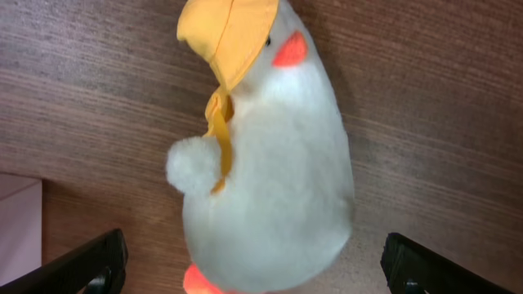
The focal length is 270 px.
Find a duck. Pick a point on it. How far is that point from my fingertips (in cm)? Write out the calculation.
Where the fingertips would meet: at (258, 243), depth ≈ 9.5 cm
Duck: at (260, 174), depth ≈ 9.6 cm
Forward = object depth - fingertip depth = 9.6 - 9.5 = 0.1 cm
Right of the fingertips ≈ 0.1 cm
Down from the fingertips ≈ -2.5 cm
Straight-line distance = √(forward² + right² + down²) = √(0.1² + 0.1² + (-2.5)²) = 2.5 cm
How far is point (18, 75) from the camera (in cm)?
14.2
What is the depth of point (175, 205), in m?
0.163
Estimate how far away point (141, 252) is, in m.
0.169
